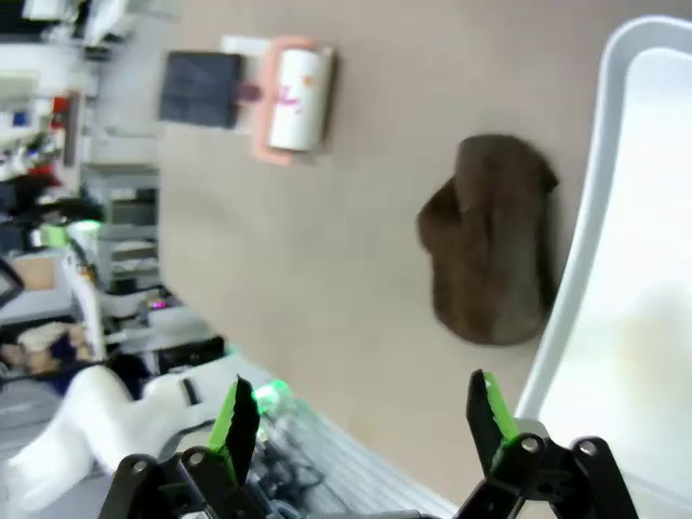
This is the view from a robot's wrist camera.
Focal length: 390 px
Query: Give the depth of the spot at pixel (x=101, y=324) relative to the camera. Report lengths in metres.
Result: The spot at pixel (x=101, y=324) sits about 1.891 metres away.
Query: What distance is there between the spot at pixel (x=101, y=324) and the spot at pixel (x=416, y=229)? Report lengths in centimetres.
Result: The distance is about 213.5 centimetres.
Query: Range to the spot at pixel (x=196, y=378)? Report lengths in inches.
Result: Close to 27.4 inches.
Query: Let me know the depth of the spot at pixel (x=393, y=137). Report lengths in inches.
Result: That's 14.1 inches.
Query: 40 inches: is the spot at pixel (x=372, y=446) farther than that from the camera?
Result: no
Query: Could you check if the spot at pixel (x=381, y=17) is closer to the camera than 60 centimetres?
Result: yes
